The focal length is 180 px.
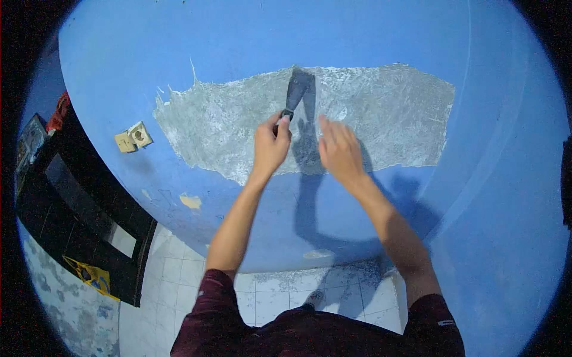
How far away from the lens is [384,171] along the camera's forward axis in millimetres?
621

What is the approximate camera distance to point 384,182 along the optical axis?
2.118ft

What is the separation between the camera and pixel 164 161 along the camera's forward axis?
52.4 cm

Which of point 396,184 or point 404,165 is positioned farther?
point 396,184

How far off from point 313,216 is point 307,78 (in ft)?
1.946

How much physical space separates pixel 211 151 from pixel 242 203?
0.269 meters

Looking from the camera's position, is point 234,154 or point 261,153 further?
point 234,154

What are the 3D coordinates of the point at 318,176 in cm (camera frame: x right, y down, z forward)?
(8.0, -2.2, 61.9)

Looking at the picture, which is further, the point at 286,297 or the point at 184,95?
the point at 286,297

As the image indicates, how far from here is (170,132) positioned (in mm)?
444

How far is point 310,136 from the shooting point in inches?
19.70

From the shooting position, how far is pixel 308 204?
73.7 centimetres

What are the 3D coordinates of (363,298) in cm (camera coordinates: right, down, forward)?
(55.9, 94.9, 120.3)

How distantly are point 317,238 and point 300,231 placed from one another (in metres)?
0.140

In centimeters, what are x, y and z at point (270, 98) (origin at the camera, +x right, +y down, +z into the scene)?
(-6.0, -20.4, 40.7)

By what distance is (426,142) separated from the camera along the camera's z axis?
0.518 m

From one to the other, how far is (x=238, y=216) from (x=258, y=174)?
0.089m

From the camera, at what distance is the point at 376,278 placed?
1312 millimetres

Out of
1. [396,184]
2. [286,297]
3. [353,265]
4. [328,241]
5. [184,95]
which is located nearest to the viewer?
[184,95]

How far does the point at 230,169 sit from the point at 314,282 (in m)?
1.266

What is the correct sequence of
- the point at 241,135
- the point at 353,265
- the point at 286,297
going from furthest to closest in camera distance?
the point at 353,265 → the point at 286,297 → the point at 241,135

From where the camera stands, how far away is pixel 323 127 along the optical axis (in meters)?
0.359

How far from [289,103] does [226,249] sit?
32.3 cm
